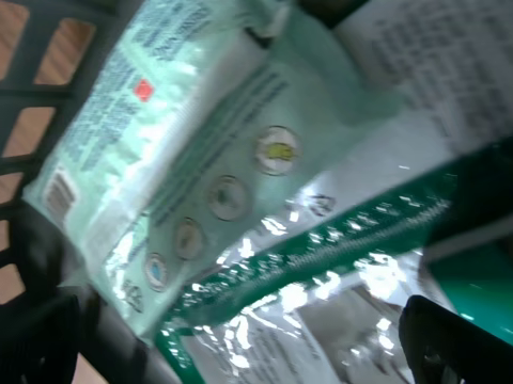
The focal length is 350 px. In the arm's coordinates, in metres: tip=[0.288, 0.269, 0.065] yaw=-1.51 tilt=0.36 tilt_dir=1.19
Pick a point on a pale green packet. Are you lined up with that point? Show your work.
Pale green packet: at (188, 52)
Spot straight below the gripper: (263, 262)
Error right in the image ≈ -0.020 m
Error up in the image ≈ 0.068 m
Image right, in the arm's axes = (cos(yaw), sin(yaw)) = (cos(-1.51), sin(-1.51)) = (0.061, -0.998)
Image up, in the arm's axes = (-sin(yaw), cos(yaw)) = (0.998, 0.061)
Move = error right × image right + error up × image up = -0.020 × (0.061, -0.998) + 0.068 × (0.998, 0.061) = (0.067, 0.024) m
Target = tip + move = (0.288, 0.269) + (0.067, 0.024) = (0.355, 0.293) m
Length of the move = √(0.067² + 0.024²) = 0.071 m
Lined up (within 0.02 m)? 0.071 ≥ 0.02, so no
